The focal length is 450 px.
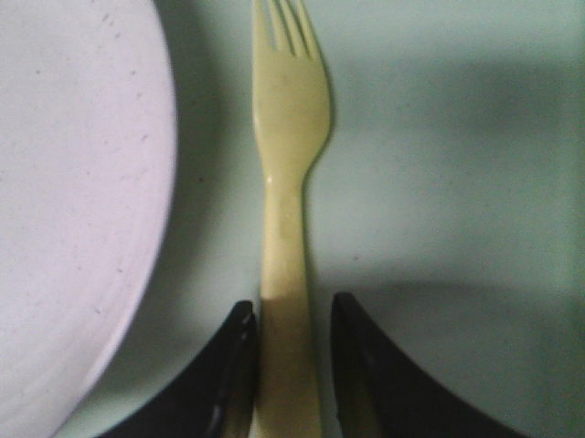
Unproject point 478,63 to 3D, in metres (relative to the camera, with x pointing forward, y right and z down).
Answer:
(0.129, 0.054, -0.041)

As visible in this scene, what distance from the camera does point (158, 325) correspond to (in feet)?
0.44

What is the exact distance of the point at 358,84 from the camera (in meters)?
0.13

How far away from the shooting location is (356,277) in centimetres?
12.7

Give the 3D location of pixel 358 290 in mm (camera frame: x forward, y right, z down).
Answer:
(126, 19, 23)

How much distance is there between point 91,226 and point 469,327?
112mm

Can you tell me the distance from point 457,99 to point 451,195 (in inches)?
1.08

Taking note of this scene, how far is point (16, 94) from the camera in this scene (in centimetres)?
14.5

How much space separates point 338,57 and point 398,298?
0.237ft

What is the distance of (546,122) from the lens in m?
0.12

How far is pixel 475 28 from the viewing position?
0.426ft

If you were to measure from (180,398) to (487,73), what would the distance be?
0.12 m

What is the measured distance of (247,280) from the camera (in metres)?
0.13

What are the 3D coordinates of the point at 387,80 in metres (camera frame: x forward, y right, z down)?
(0.132, 0.028, -0.037)

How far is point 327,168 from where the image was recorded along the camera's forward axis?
13.1 cm

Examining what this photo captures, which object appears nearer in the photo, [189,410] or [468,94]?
[189,410]

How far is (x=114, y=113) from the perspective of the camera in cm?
14.0

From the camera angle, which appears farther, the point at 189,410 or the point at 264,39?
the point at 264,39

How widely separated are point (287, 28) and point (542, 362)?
11.7cm

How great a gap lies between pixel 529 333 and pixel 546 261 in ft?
0.06

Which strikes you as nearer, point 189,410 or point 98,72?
point 189,410
